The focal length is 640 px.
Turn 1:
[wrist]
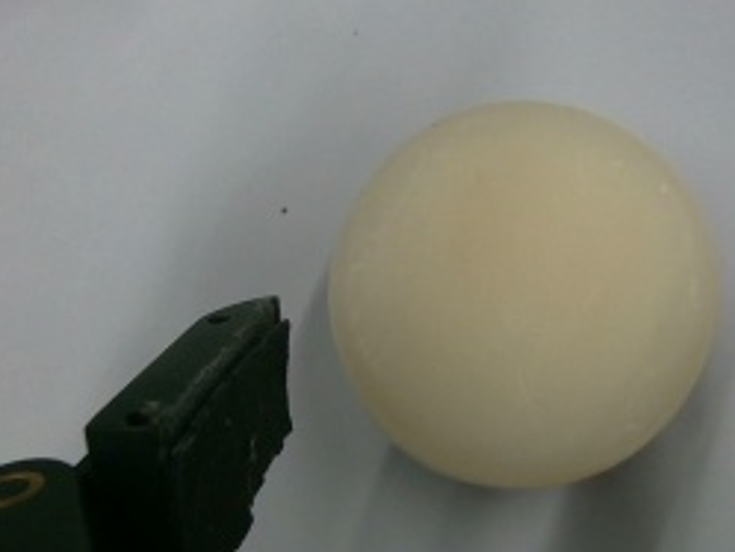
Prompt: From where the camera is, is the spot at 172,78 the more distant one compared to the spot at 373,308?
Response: yes

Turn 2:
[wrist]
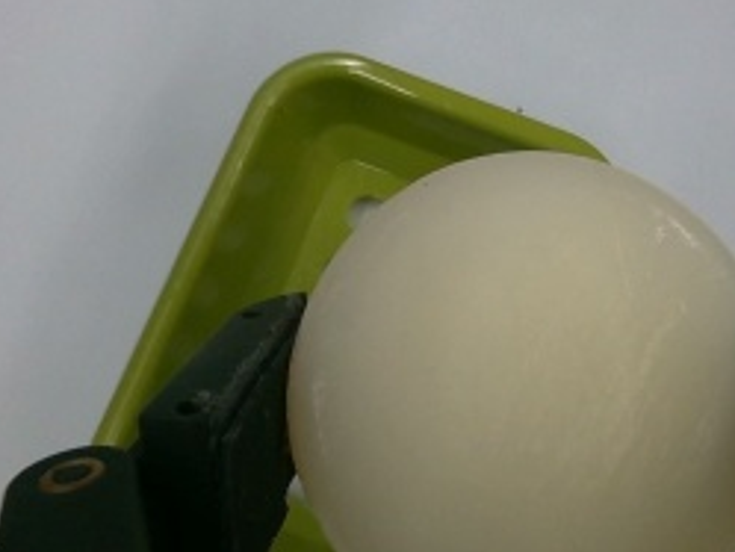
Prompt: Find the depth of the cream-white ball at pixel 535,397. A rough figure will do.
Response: 7 cm.

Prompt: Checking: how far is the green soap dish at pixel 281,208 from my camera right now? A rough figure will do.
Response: 17 cm.

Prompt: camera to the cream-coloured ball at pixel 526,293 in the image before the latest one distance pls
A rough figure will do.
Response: Somewhere near 10 cm.

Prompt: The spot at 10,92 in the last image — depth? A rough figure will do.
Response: The depth is 21 cm.

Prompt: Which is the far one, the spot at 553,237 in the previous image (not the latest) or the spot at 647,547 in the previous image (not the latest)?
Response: Farther: the spot at 647,547 in the previous image (not the latest)

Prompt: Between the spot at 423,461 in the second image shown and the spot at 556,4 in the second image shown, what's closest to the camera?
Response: The spot at 423,461 in the second image shown.

